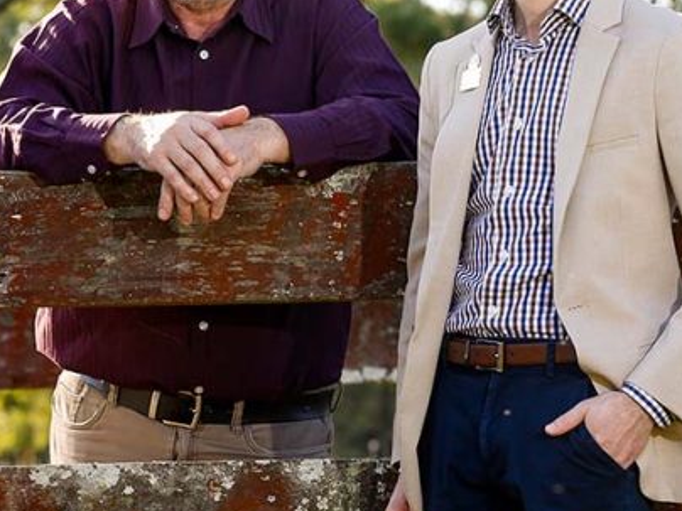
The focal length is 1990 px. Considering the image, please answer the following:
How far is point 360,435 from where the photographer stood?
102ft

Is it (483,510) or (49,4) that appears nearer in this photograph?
(483,510)

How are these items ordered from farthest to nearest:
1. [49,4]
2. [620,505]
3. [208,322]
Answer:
[49,4] → [208,322] → [620,505]

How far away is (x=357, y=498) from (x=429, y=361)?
41 cm

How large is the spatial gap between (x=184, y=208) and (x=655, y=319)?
0.81 meters

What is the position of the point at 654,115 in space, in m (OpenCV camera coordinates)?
(0.49, -0.22, 3.19)

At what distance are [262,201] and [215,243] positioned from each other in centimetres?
11

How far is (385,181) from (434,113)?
189mm

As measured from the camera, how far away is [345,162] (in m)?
3.58

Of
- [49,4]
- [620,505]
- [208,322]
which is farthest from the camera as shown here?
[49,4]

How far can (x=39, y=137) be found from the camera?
3.52 metres

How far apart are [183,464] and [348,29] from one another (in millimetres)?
926

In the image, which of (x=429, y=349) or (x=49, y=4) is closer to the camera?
(x=429, y=349)

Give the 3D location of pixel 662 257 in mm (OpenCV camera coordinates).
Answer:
(514, 2, 3232)

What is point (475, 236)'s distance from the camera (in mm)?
3311

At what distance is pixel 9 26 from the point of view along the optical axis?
2315 centimetres

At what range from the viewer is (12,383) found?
5759mm

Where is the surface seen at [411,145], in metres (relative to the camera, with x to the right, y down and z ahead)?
(0.13, -0.21, 3.75)

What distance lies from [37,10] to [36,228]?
17347 millimetres

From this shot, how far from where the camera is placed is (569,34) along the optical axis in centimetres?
330

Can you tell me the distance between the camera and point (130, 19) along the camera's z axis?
397 cm

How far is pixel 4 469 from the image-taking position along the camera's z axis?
3565 millimetres
